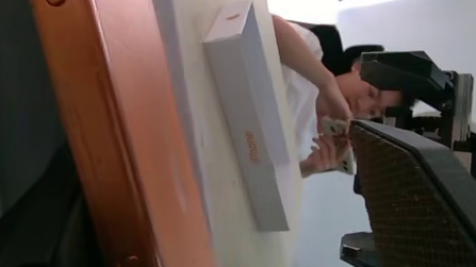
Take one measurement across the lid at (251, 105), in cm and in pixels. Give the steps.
Physical size ≈ 20.5 cm
Endpoints: (223, 8), (288, 229)
Size in pixels = √((288 - 223)² + (229 - 8)²) = 230 px
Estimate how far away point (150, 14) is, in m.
0.099
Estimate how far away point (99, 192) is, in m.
0.062
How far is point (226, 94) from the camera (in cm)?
32.4
